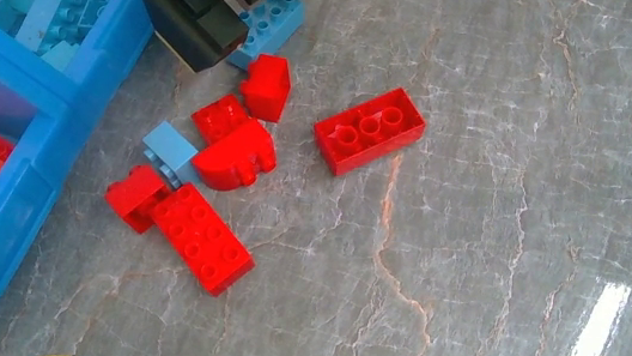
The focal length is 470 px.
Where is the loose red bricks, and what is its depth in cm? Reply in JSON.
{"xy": [218, 173], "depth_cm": 28.3}
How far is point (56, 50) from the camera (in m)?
0.312
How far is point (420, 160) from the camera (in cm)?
31.2
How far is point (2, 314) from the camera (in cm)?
28.2
